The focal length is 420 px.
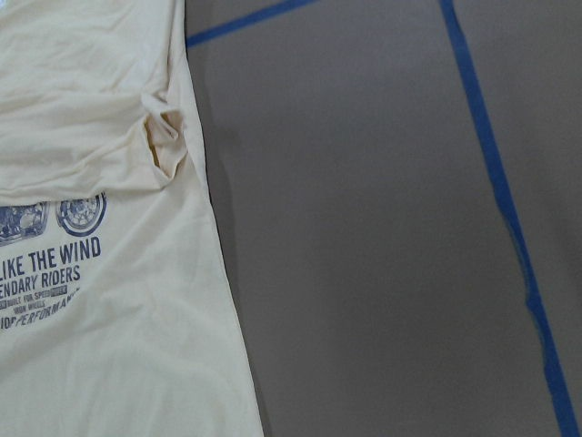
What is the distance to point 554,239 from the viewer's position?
0.863 ft

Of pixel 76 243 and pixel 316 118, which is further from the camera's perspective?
pixel 76 243

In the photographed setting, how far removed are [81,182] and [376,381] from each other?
28.5 centimetres

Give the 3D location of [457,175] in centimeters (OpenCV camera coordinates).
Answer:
(11.1, -2.8, 28.3)

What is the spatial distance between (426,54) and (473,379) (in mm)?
221

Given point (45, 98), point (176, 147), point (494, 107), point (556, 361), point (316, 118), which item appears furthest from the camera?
point (45, 98)

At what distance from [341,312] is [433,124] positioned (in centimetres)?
14.6

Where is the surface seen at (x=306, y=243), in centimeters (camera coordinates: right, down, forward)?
(1.1, 1.9, 30.6)

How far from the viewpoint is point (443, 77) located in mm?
293

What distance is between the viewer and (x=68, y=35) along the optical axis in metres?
0.39

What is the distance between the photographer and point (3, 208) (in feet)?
1.26

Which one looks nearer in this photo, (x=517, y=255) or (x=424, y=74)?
(x=517, y=255)

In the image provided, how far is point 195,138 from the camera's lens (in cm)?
33.8

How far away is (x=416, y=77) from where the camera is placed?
0.979ft

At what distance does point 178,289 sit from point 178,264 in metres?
0.02

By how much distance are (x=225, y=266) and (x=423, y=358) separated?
0.505 feet

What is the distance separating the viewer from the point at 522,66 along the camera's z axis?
0.28 m

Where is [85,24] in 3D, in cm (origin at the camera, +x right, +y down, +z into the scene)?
(-19.1, -17.8, 38.7)

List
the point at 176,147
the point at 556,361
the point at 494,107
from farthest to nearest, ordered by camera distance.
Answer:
the point at 176,147, the point at 494,107, the point at 556,361

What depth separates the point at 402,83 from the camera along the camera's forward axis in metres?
0.30

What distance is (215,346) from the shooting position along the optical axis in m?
0.31

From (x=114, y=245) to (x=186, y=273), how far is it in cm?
7.2
